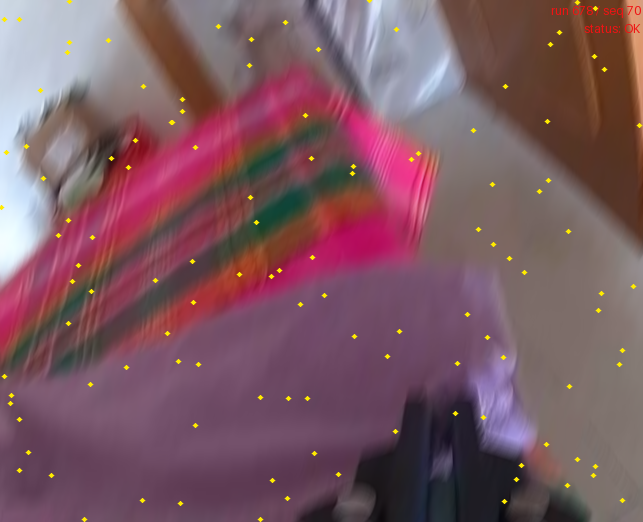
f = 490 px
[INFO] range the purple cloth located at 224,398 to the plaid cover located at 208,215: 16 cm.
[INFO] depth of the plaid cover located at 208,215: 31 cm.
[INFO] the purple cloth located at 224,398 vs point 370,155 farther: Point 370,155.
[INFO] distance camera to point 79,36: 108 cm.
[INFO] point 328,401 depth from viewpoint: 15 cm.
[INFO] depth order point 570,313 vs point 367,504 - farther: Point 570,313.
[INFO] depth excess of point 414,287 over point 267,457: 2 cm.
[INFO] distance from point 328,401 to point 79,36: 131 cm.
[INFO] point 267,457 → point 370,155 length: 39 cm.
